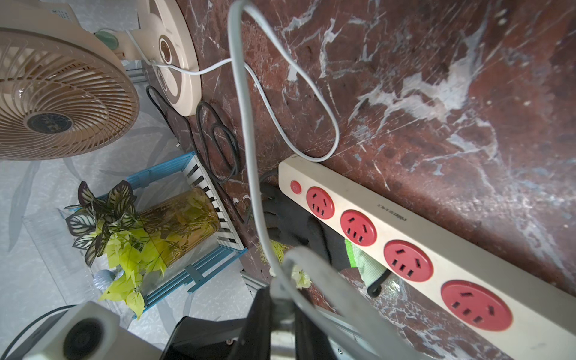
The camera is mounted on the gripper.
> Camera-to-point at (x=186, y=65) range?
It's about 34.3cm away.
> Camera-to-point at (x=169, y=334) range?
It's about 61.4cm away.
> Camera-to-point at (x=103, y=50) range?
It's about 28.4cm away.
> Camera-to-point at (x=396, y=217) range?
It's about 17.3cm away.
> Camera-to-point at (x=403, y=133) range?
It's about 15.9cm away.
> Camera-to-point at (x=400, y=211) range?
It's about 17.8cm away.
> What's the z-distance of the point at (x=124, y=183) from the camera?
Maybe 48.5cm.
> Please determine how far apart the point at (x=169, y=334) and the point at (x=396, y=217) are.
About 74.2cm apart.
